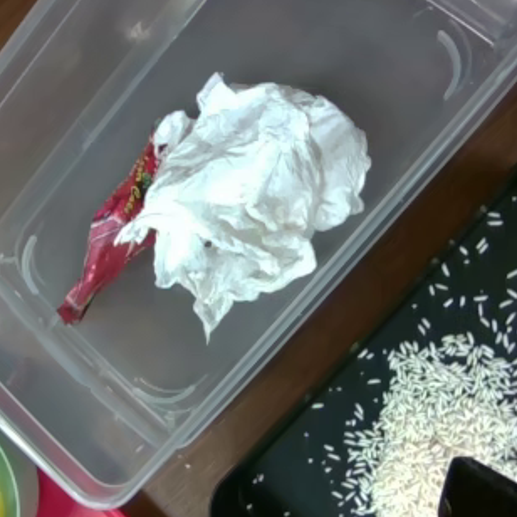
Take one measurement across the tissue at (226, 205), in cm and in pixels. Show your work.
Real size ≈ 13.2 cm
Edge pixels: (156, 274), (332, 103)
Size in the image = √((332 - 156)² + (274 - 103)²) = 245 px
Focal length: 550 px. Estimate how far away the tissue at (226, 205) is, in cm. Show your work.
Depth = focal length × real size / size in the image = 550 × 13.2 / 245 = 29.6 cm
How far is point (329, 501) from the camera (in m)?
0.31
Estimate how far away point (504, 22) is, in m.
0.30
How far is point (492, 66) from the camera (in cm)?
29.8
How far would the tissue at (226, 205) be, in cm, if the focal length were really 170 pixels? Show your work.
Depth = focal length × real size / size in the image = 170 × 13.2 / 245 = 9.2 cm
